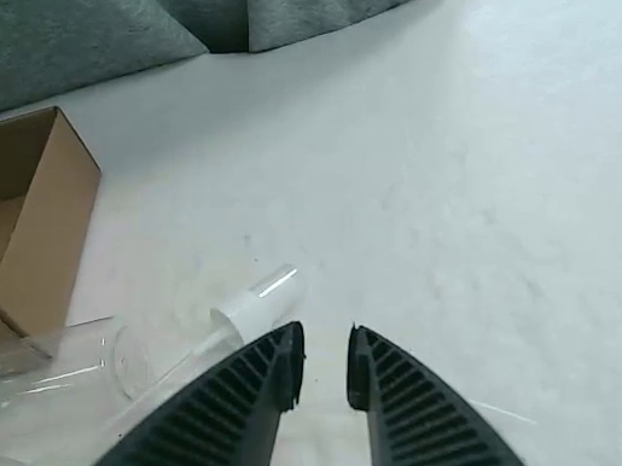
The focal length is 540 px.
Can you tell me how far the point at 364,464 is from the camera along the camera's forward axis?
0.194m

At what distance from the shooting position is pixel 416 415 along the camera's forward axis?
0.100m

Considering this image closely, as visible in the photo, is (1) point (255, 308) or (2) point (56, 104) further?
(2) point (56, 104)

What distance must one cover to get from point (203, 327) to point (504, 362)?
0.136 m

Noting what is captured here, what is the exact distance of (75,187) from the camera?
333 millimetres

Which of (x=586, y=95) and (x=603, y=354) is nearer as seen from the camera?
(x=603, y=354)

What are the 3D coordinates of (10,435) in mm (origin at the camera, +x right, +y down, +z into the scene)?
(-130, 88, 240)

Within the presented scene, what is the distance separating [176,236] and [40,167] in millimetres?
77

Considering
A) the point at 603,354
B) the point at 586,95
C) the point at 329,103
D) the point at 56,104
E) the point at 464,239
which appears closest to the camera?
the point at 603,354

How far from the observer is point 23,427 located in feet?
0.791

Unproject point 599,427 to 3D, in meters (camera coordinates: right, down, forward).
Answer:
(0.100, 0.067, 0.182)

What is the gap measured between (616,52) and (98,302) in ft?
1.108

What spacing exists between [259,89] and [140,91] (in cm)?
10.5

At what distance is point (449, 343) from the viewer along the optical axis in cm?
22.0

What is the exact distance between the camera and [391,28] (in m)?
0.424

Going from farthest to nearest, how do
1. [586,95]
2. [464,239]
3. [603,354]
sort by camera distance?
1. [586,95]
2. [464,239]
3. [603,354]

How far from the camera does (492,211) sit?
10.48 inches

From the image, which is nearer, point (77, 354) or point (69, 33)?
point (77, 354)

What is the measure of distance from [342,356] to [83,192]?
20.5 centimetres

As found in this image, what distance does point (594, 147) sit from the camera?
0.917 feet

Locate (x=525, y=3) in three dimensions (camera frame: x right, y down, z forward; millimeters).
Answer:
(160, -171, 405)

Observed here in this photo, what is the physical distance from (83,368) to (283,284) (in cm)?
10.0

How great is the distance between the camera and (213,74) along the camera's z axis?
438 millimetres
